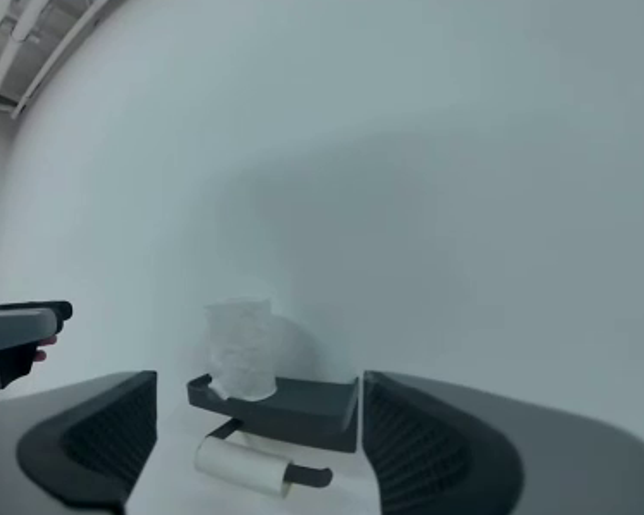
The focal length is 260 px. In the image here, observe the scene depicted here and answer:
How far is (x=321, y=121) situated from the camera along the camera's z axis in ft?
1.059

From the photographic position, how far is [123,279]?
40.2cm

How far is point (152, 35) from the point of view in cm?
47.8

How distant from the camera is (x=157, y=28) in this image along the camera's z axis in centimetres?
47.5

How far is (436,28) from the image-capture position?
29.0 cm

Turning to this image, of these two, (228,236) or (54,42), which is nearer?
(228,236)

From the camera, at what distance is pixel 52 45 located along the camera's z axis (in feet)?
2.522

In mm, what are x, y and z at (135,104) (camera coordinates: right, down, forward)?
(-426, -372, 451)

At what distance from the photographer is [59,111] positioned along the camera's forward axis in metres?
0.640

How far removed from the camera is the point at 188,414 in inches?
13.29

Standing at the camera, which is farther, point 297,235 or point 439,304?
point 297,235

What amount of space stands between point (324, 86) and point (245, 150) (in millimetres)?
146

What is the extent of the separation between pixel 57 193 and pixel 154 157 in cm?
52.7

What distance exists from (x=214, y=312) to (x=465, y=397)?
9.11 inches

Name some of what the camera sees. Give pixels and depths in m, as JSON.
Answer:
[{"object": "old roll", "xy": [245, 465], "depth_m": 0.214}]

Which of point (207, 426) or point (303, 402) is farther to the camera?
point (207, 426)

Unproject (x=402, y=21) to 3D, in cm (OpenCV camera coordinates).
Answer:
(13.7, -33.7, 30.3)

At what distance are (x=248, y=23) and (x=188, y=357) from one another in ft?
2.020
